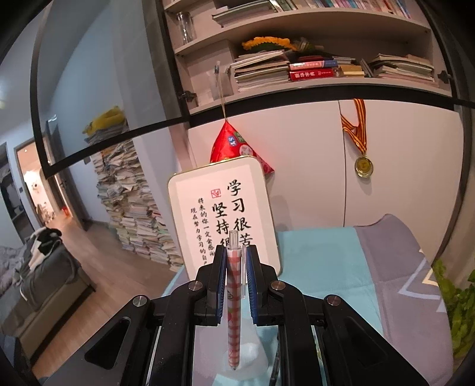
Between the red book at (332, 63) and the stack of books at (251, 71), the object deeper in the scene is the stack of books.
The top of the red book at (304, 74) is 0.405 metres above the table.
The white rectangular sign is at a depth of 0.346 metres.
